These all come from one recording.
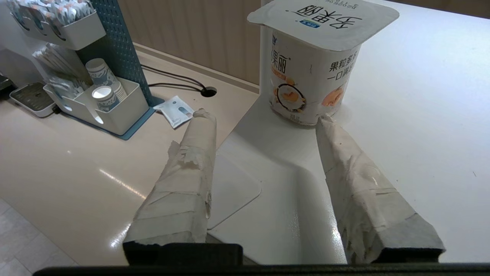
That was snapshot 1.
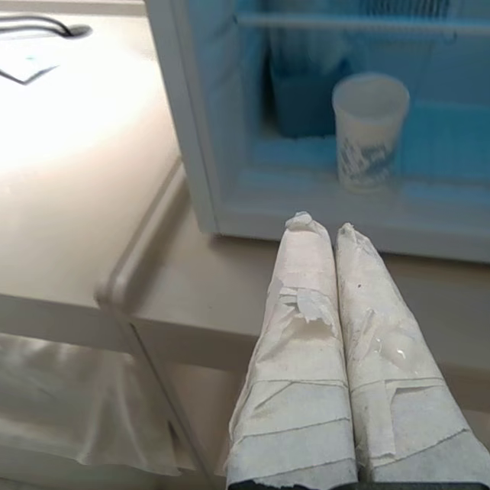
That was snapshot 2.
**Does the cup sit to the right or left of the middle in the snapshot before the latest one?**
left

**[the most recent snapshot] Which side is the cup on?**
right

